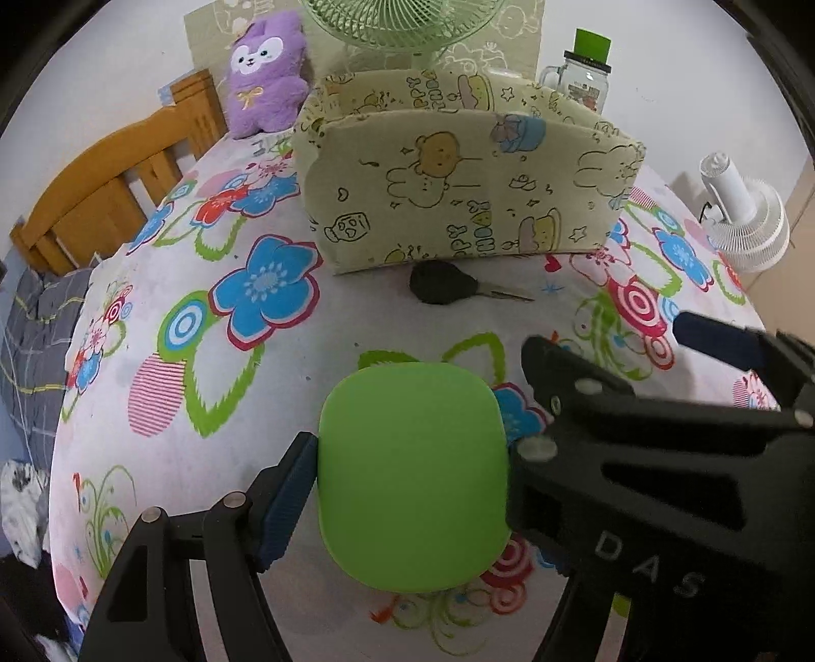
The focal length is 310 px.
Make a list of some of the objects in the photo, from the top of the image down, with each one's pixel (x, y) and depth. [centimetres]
fabric storage box: [394, 166], 12.2 cm
black key: [434, 282], 17.7 cm

